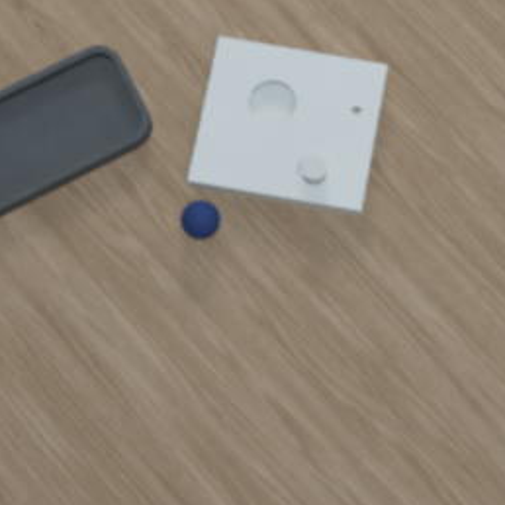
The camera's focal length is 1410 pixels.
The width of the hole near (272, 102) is 3.4 cm.
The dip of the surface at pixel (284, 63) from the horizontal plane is 0 deg.
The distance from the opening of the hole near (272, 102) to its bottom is 0.9 cm.
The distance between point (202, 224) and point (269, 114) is 9.6 cm.
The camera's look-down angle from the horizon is 77 deg.
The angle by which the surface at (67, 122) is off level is 0 deg.
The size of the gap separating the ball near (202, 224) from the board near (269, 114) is 1.1 cm.
